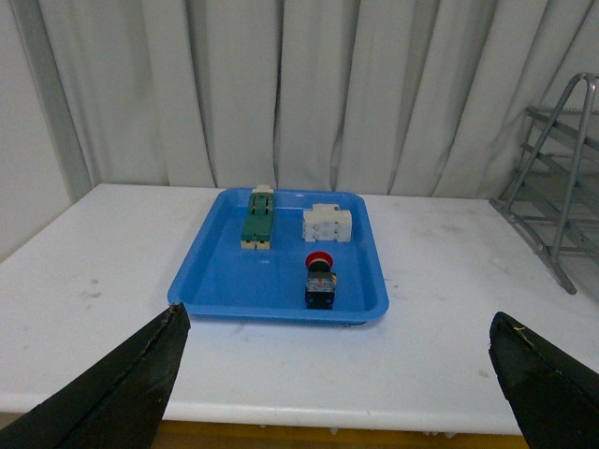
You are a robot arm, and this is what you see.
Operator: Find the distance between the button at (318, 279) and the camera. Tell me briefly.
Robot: The button at (318, 279) sits about 473 millimeters away.
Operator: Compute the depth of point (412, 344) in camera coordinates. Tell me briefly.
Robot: It's roughly 428 millimeters from the lens.
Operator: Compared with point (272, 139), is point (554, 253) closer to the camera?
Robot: Yes
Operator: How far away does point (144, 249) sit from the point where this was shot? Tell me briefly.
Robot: 574 millimeters, roughly.
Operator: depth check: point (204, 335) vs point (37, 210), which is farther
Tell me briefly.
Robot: Point (37, 210).
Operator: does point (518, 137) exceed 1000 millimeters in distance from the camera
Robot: No
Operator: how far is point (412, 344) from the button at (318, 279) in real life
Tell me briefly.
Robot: About 134 millimeters.
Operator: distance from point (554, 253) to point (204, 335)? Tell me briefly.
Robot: Roughly 513 millimeters.
